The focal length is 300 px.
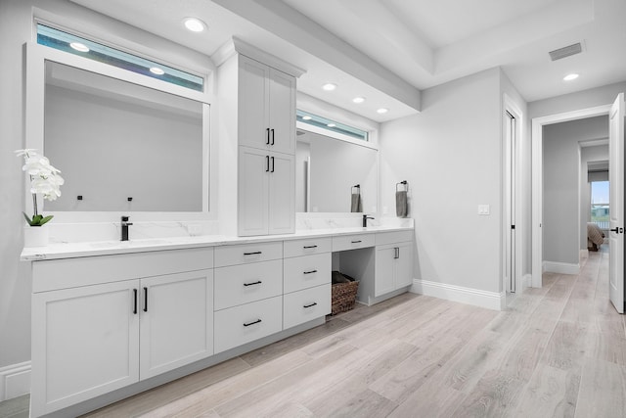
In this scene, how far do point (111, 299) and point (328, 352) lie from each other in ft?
4.88

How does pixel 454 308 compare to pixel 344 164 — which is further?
pixel 344 164

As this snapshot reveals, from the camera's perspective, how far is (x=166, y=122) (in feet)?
7.90

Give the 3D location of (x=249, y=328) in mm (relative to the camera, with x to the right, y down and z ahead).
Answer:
(-462, 874, 2207)

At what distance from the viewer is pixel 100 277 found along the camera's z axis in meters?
1.58

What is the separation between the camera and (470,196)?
3.45 m

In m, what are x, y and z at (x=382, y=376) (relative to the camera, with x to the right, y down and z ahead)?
(0.45, 1.08, 1.95)

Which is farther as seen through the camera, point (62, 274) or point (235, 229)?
point (235, 229)

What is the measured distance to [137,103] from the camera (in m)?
2.27

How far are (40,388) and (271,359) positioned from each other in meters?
1.26

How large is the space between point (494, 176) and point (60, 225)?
384cm

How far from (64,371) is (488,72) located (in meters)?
4.31

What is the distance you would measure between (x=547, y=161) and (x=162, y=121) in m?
6.16

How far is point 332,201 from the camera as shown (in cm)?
373

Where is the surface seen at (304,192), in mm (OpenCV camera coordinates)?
(-93, -185, 3355)

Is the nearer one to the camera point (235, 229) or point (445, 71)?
point (235, 229)

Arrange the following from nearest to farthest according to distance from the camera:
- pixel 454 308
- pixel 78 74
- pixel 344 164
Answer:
1. pixel 78 74
2. pixel 454 308
3. pixel 344 164

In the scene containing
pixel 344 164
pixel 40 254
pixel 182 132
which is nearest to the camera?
pixel 40 254

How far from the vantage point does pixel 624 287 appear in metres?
3.40

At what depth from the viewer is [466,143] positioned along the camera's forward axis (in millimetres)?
3482

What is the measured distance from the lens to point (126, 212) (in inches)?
85.8

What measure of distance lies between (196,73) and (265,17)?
2.64ft

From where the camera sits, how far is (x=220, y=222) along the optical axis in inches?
103
